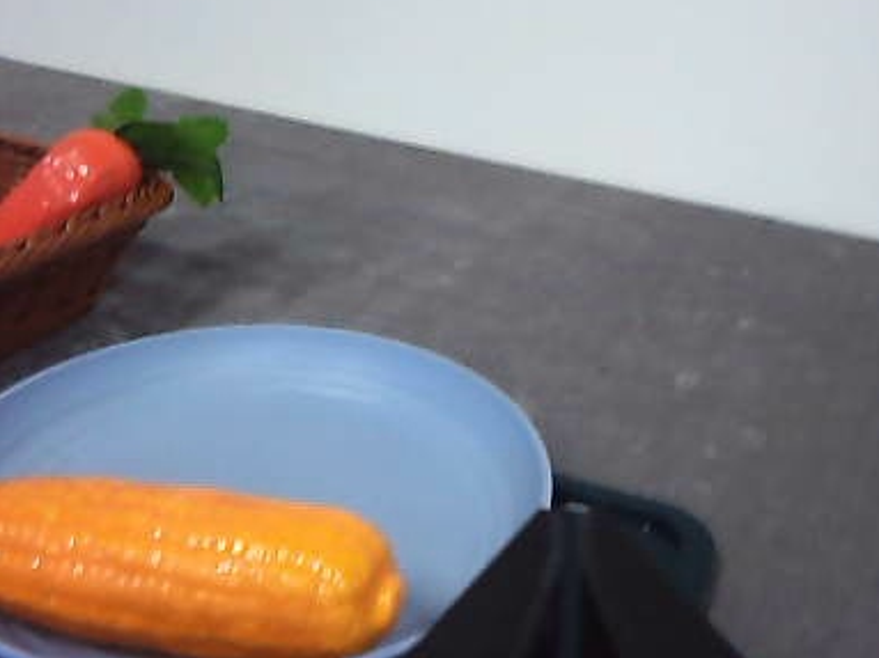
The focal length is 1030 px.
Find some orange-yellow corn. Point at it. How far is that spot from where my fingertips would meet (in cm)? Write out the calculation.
Where the fingertips would meet: at (572, 538), depth ≈ 12.3 cm
Orange-yellow corn: at (164, 565), depth ≈ 27.6 cm
Forward = object depth - fingertip depth = 27.6 - 12.3 = 15.3 cm
Right of the fingertips ≈ -10.7 cm
Down from the fingertips ≈ 4.3 cm
Distance = √(forward² + right² + down²) = √(15.3² + (-10.7)² + 4.3²) = 19.2 cm
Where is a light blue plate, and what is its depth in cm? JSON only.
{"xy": [297, 409], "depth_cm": 41.9}
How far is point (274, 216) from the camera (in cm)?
64.0
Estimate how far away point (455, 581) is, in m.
0.340
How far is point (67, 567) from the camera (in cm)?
27.8
